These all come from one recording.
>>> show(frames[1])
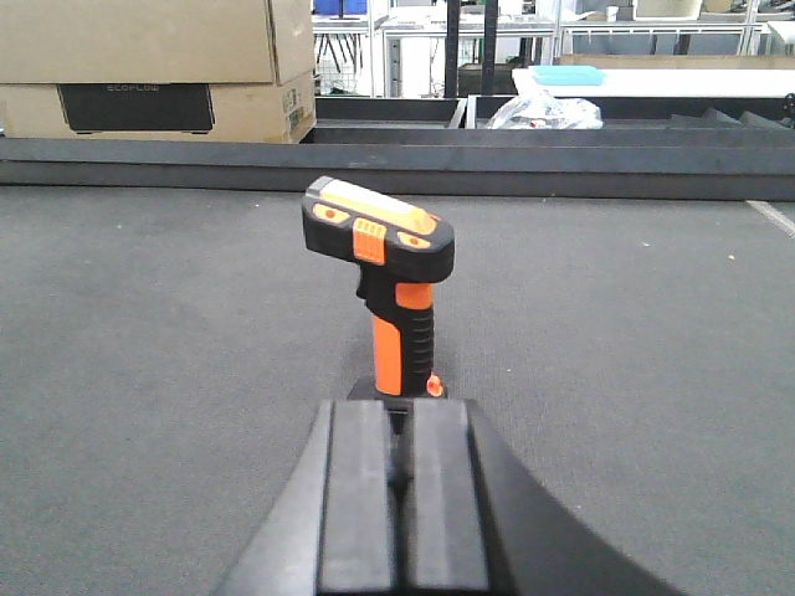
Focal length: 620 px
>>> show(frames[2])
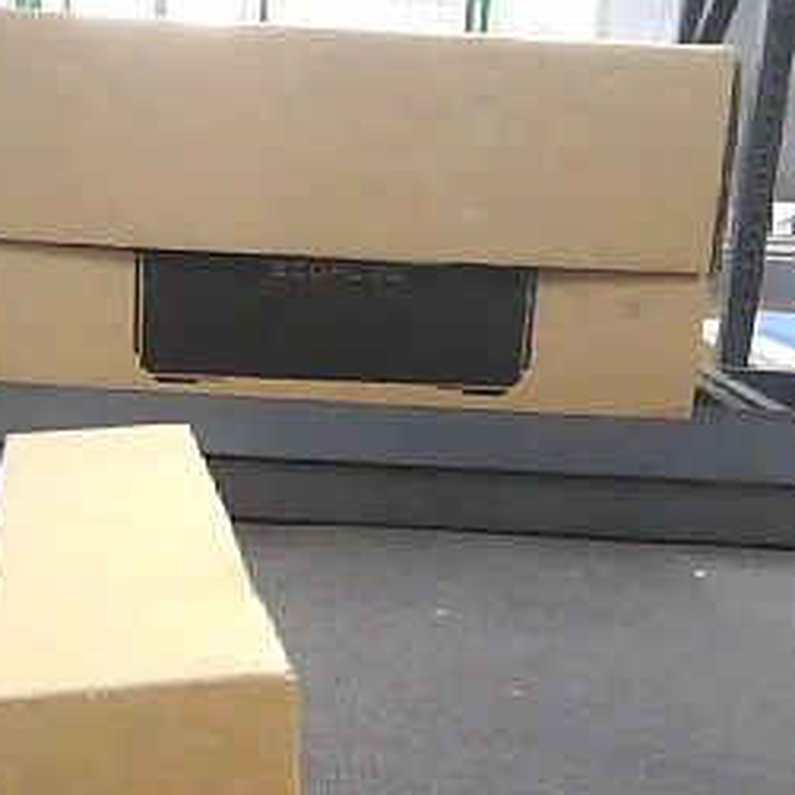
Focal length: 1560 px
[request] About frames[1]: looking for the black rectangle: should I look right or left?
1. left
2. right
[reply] 1
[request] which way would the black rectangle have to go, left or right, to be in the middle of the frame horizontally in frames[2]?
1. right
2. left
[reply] 1
